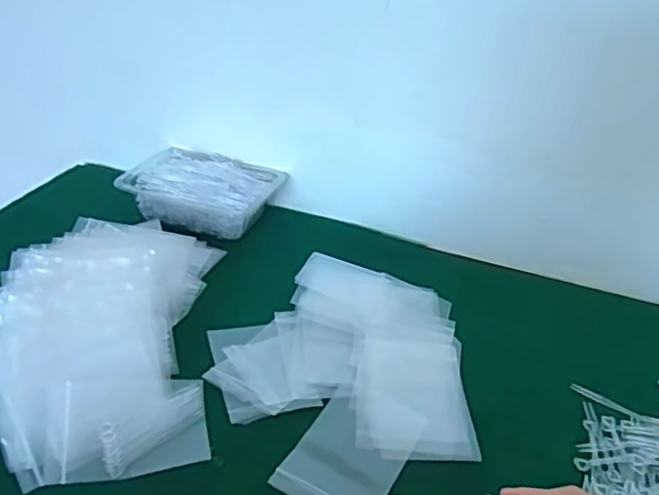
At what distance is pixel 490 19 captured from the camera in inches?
37.22

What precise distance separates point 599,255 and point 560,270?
58 millimetres

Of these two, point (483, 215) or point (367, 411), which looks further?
point (483, 215)

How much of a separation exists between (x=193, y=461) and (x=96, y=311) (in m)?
0.157

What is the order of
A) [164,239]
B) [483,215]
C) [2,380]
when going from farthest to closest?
1. [483,215]
2. [164,239]
3. [2,380]

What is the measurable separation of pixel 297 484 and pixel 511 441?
181mm

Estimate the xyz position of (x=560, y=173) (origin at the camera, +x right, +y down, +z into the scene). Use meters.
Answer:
(0.339, -0.108, 0.941)

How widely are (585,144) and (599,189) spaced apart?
0.069 meters

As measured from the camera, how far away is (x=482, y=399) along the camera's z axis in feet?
1.840

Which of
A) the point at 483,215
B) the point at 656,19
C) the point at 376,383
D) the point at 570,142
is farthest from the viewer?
the point at 483,215

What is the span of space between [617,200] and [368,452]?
598 millimetres

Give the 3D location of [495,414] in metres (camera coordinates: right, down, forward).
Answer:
(0.143, 0.144, 0.550)

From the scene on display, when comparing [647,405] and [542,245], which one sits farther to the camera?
[542,245]

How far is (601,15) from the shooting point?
0.874 m

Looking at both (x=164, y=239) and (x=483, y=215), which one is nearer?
(x=164, y=239)

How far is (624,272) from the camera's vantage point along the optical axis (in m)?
0.898

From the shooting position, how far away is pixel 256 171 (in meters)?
0.806

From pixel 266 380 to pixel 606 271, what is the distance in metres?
0.581

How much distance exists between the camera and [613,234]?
0.909m

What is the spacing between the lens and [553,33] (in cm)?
91.3

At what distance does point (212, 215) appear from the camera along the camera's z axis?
729mm

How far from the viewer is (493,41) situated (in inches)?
37.34

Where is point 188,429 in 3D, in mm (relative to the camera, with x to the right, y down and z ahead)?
(-113, 145, 512)
